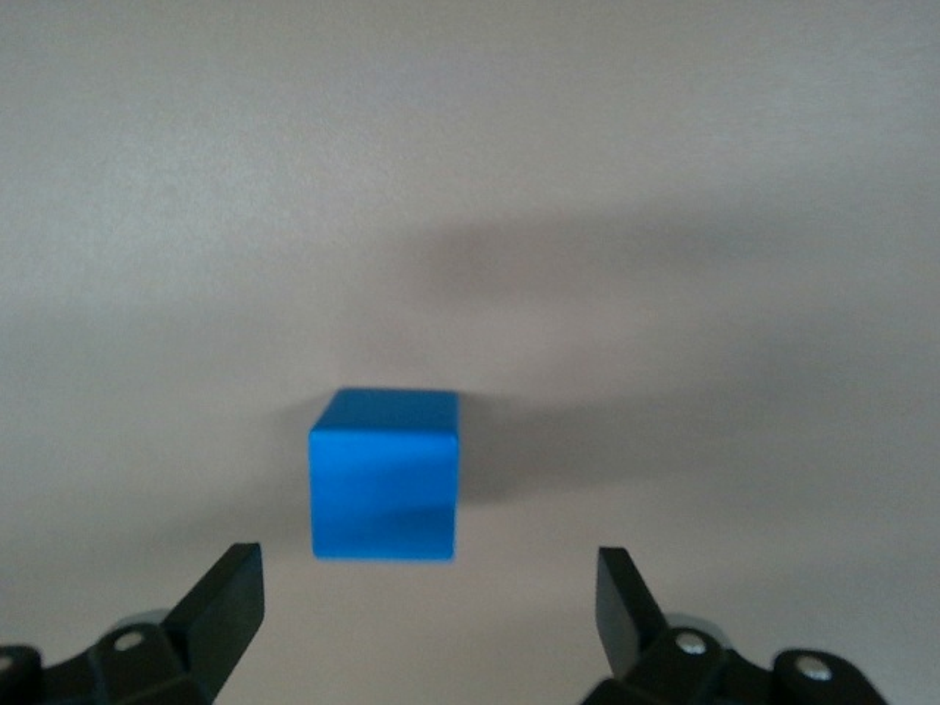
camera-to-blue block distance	18.8 centimeters
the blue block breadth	4.9 centimeters
